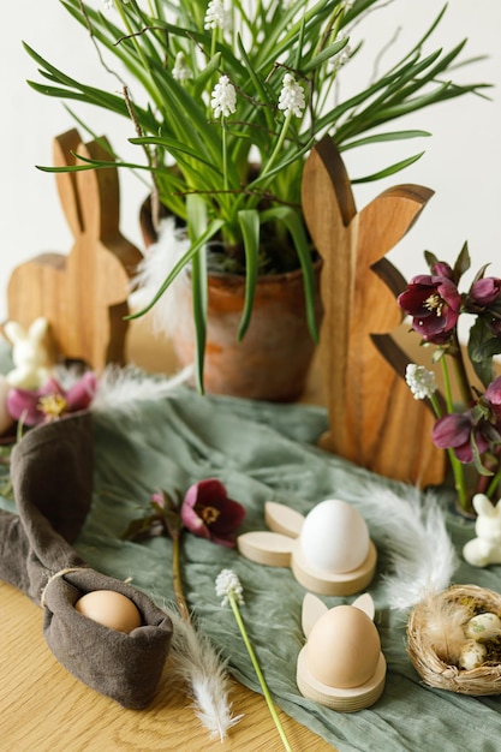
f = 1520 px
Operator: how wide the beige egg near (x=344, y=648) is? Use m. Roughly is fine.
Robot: 0.04 m
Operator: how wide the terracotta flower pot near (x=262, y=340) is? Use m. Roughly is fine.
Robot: 0.12 m
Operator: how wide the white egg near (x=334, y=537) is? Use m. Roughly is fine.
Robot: 0.04 m
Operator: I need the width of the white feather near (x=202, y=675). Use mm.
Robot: 26 mm
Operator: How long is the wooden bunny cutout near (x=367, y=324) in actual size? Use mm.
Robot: 237 mm
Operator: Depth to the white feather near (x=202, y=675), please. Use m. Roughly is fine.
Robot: 0.91 m
